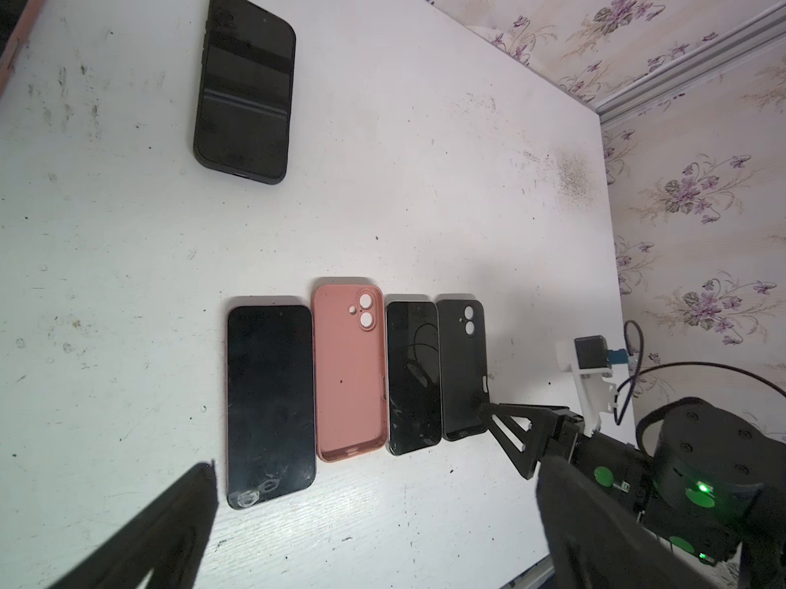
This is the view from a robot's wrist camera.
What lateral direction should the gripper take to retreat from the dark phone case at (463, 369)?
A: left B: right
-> A
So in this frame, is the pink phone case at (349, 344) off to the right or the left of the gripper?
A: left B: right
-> A
